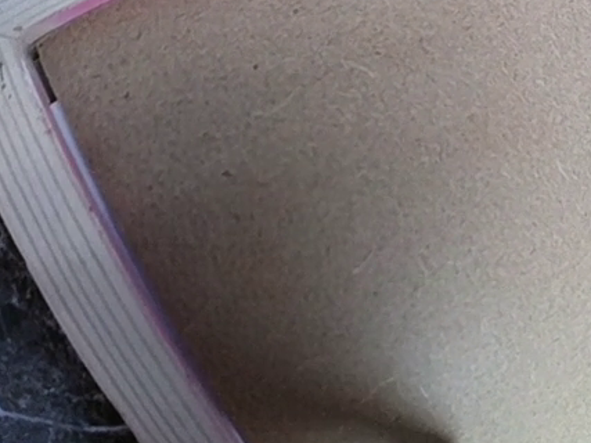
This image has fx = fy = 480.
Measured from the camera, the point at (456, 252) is 9 centimetres away.
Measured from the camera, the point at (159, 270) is 8 centimetres away.
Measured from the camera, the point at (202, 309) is 8 centimetres away.
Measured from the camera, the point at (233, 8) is 8 centimetres away.
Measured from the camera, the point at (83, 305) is 7 centimetres away.
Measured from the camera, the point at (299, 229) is 9 centimetres away.
